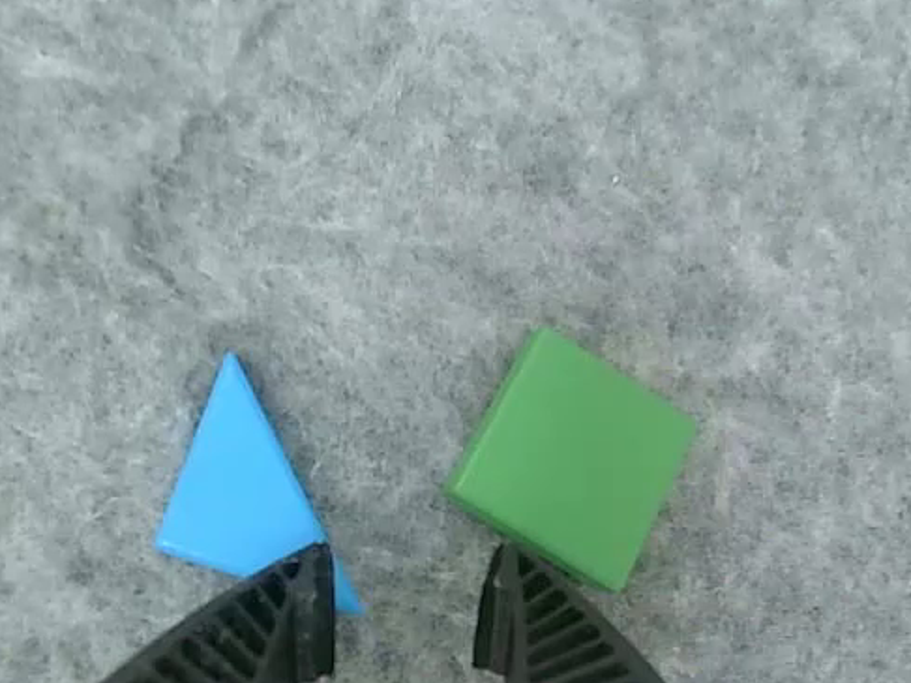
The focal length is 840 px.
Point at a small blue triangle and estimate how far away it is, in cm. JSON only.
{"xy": [237, 513], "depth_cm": 13.7}
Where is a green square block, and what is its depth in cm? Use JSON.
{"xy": [574, 456], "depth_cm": 15.0}
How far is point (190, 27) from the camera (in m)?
0.153
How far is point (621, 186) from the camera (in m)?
0.172
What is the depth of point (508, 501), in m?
0.146
